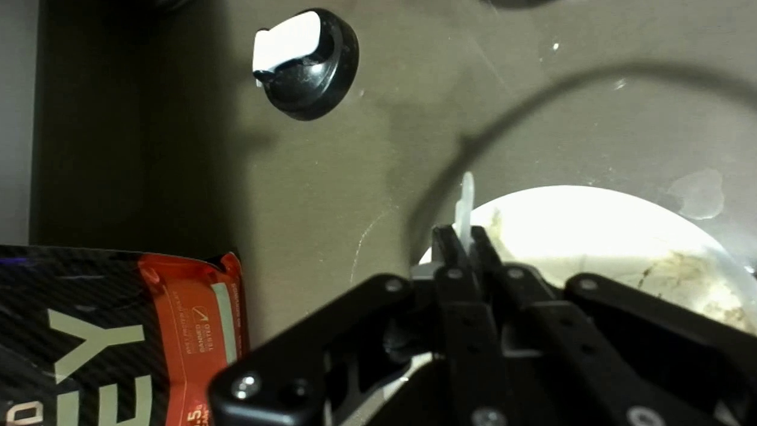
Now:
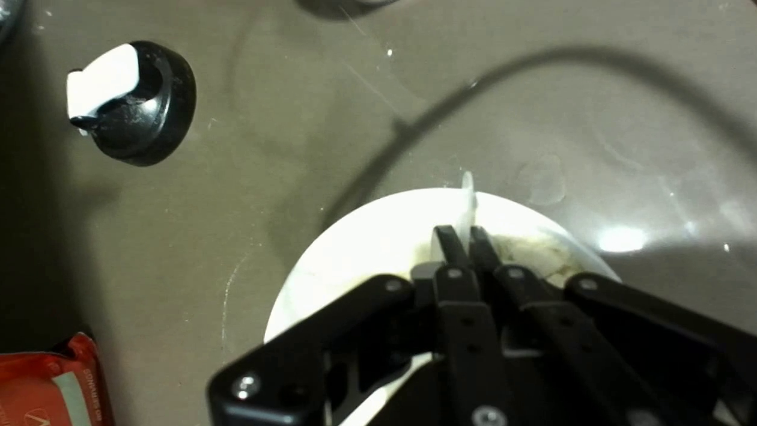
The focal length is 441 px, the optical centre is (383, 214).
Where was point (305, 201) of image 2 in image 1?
[446, 175]
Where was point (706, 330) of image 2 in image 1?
on the gripper
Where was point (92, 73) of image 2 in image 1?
[277, 33]
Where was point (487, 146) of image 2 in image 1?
[643, 151]
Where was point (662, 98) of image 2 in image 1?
out of view
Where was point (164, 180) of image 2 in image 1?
[318, 135]
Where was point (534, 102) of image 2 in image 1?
[705, 114]
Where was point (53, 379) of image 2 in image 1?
[211, 286]
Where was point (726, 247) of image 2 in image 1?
out of view
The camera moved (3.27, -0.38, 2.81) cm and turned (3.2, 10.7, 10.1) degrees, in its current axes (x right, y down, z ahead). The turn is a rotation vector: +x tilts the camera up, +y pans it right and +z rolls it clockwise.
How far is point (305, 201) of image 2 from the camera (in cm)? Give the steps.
Same point in image 1: (446, 175)
Lens distortion: small
Corrected for the turn = (446, 175) rotated by (-3.2, -10.7, -10.1) degrees = (358, 197)
Disparity in x = 358 - 305 = 53 px
Pixels from centre = 358 - 383 = -25 px
Depth = (focal length * move right - pixels from centre * move ahead) / disparity = (441 * 3.27 - (-25) * 2.81) / 53 = (1442.07 - (-70.25)) / 53 = 1512.32 / 53 = 28.5 cm
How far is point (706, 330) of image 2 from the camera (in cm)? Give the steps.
Same point in image 1: it moves with the camera, so can't triangulate
Depth: about 10.1 cm
